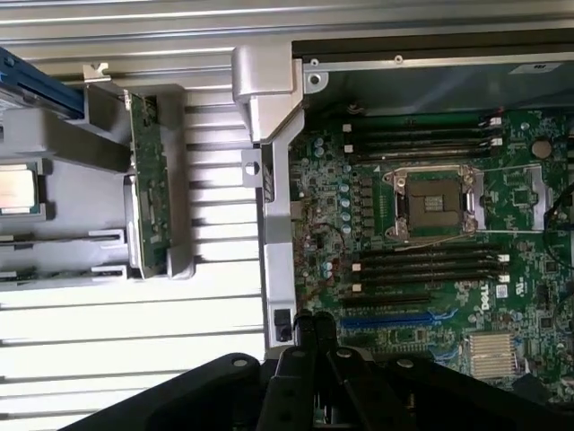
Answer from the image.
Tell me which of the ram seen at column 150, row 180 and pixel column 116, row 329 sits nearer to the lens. The ram seen at column 150, row 180.
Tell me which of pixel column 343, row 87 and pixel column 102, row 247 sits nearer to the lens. Pixel column 343, row 87.
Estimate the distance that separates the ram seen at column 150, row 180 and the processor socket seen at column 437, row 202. Around 28.0 centimeters.
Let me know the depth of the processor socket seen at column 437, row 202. Around 35.9 centimeters.
